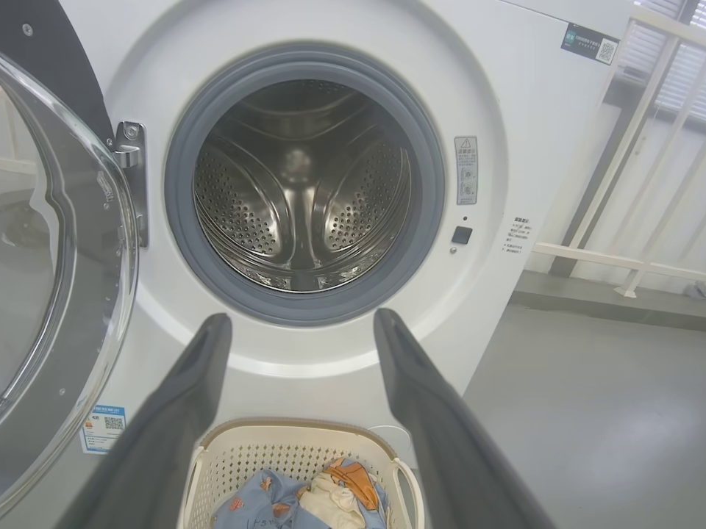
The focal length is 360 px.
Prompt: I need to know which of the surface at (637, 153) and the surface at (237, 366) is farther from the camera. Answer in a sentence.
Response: From the camera's viewpoint, the farther of the surface at (637, 153) and the surface at (237, 366) is the surface at (637, 153).

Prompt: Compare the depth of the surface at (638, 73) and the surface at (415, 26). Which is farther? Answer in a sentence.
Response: Between the surface at (638, 73) and the surface at (415, 26), the object deeper in the scene is the surface at (638, 73).

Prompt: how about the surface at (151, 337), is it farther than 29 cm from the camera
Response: yep

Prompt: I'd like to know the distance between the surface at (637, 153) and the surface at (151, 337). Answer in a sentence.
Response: Going straight from the surface at (637, 153) to the surface at (151, 337) covers 153.5 cm.

